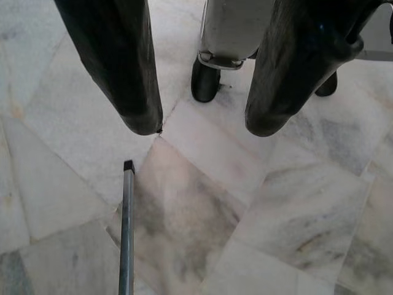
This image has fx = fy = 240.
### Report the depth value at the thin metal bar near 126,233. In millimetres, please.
About 444 millimetres

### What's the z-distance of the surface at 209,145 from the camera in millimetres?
About 627 millimetres

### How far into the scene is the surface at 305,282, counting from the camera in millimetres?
About 668 millimetres

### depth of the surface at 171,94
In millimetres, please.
About 612 millimetres

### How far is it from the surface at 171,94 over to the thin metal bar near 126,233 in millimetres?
About 342 millimetres

